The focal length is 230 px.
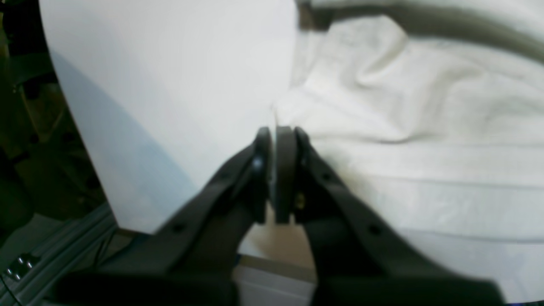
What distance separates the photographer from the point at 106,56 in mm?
177

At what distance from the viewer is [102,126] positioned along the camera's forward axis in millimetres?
212

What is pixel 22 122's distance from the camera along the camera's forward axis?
3.286ft

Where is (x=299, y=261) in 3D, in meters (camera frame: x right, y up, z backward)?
(0.021, -0.099, -0.215)

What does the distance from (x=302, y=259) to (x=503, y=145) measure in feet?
0.552

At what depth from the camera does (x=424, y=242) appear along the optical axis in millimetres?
160

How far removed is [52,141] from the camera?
1028 millimetres

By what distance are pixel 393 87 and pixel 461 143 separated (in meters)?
0.051

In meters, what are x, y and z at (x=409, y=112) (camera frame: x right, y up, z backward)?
(0.073, 0.024, -0.127)

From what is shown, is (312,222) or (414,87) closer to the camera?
(312,222)

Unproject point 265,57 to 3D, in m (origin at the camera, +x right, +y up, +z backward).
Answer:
(-0.007, 0.061, -0.144)

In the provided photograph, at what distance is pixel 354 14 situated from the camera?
122 mm

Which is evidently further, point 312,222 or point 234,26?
point 234,26

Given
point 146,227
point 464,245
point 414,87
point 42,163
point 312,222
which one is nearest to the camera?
point 312,222

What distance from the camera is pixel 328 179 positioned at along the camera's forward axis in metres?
0.087

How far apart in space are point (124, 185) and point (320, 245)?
23.5cm

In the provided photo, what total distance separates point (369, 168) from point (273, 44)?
9.7 centimetres

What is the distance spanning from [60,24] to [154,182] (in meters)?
0.146

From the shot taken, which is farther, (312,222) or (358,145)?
(358,145)

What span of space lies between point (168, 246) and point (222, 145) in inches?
5.16

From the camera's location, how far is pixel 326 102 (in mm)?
138

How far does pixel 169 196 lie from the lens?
0.752 ft

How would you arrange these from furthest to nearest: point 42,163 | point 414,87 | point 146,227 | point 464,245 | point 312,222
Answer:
point 42,163, point 146,227, point 464,245, point 414,87, point 312,222
